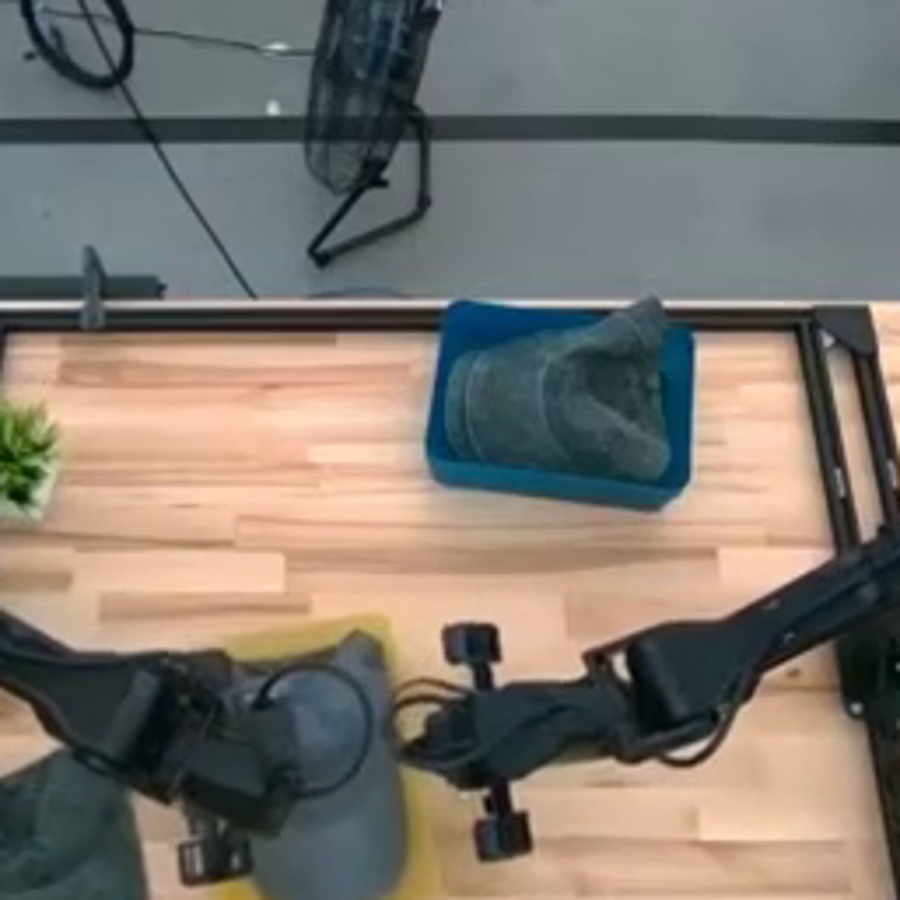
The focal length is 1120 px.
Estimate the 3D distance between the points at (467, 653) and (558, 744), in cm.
15.5
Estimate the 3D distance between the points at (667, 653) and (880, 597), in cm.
14.5
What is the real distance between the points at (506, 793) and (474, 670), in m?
0.10
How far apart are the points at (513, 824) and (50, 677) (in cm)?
36.4
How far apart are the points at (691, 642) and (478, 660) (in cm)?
17.9
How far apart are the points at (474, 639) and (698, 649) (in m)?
0.19
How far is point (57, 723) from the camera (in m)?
0.70
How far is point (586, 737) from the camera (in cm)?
74.9
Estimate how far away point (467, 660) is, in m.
0.86
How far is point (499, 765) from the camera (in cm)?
81.0
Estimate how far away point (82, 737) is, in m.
0.70
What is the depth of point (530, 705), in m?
0.74
